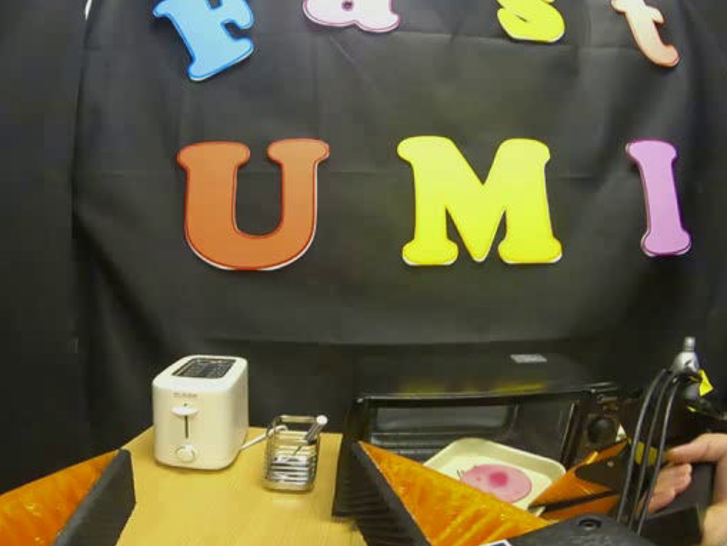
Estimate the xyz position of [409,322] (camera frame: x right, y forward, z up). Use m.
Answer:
(0.097, 0.940, -0.115)

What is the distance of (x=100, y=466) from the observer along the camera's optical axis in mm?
115

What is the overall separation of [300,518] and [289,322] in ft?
1.639

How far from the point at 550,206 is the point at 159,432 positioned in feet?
3.015

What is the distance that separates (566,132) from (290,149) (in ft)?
2.160

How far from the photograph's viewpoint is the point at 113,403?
0.902 m

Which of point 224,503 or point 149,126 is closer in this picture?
point 224,503

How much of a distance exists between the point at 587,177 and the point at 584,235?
0.499ft

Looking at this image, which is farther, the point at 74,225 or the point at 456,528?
the point at 74,225

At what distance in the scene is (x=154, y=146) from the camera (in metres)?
0.905

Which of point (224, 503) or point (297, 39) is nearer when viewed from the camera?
point (224, 503)

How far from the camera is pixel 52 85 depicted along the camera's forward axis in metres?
0.774

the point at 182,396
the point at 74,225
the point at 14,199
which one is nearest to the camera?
the point at 182,396

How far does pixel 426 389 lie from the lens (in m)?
0.506

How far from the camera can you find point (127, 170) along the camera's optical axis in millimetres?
890

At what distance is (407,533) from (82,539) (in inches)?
3.16

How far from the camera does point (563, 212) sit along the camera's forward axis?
3.155ft

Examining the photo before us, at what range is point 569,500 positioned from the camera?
0.316m

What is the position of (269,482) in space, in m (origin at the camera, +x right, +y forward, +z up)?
(-0.113, 0.562, -0.330)

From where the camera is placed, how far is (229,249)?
916mm

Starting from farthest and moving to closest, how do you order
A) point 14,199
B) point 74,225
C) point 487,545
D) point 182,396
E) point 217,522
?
point 74,225 > point 14,199 > point 182,396 > point 217,522 > point 487,545

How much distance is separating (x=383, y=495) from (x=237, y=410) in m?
0.605

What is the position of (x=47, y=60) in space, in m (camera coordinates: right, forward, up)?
(-0.687, 0.750, 0.564)
